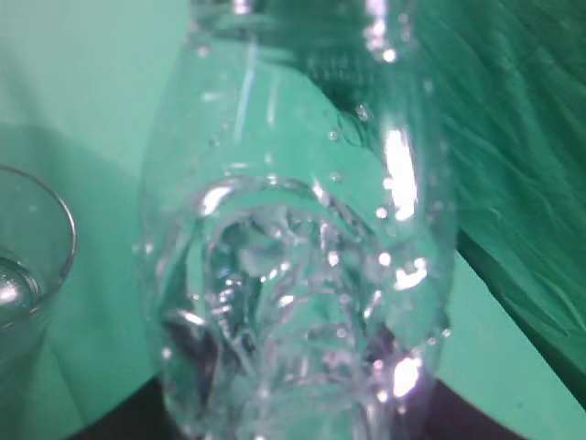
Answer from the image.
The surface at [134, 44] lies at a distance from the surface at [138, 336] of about 26.9 cm.
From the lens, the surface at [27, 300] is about 24.7 cm away.
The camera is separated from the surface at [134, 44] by 40.9 cm.
